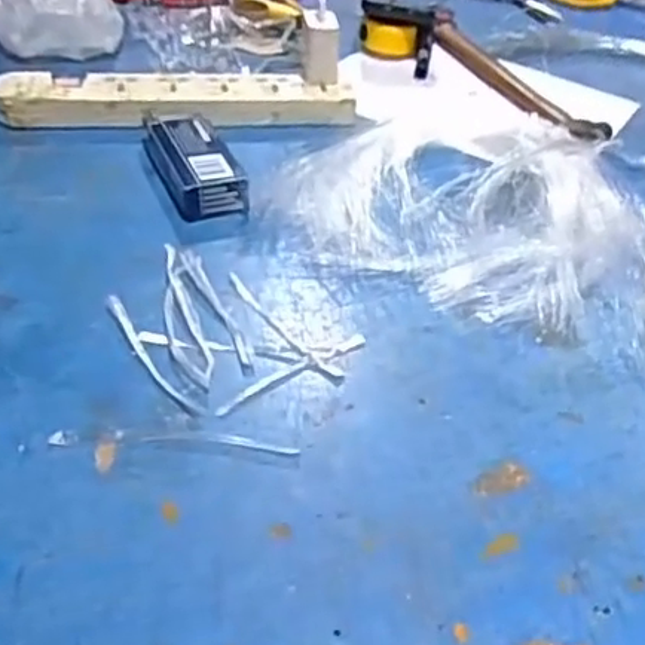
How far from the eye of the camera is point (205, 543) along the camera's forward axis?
0.435 metres

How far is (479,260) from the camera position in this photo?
25.14 inches

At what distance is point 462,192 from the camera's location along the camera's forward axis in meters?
0.711

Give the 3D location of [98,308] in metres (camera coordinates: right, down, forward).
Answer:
(-0.150, -0.008, 0.583)

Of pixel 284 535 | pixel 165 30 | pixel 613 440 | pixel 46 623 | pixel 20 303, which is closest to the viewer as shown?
pixel 46 623

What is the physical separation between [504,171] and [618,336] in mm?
216

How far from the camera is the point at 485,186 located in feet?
2.357

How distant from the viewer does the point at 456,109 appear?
857 millimetres

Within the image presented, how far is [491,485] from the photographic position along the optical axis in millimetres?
472

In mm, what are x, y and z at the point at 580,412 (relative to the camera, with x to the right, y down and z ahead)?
(165, 57, 523)

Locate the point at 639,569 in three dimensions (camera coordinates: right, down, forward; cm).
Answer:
(17.0, 13.2, 42.9)

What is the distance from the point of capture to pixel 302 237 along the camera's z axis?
648 millimetres

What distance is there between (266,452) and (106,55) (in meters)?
0.570

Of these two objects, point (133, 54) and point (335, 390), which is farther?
point (133, 54)

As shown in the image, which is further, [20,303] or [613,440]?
[20,303]

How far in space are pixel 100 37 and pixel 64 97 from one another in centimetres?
14.1

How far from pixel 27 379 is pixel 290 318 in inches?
6.85

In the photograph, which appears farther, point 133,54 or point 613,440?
point 133,54

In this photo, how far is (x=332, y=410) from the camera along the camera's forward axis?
0.515 metres

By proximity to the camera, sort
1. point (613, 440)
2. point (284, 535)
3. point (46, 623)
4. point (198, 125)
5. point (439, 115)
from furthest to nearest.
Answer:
point (439, 115) > point (198, 125) > point (613, 440) > point (284, 535) > point (46, 623)

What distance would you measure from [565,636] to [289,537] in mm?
151

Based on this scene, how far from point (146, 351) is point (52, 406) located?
2.74 inches

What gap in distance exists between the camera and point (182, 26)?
0.946 metres
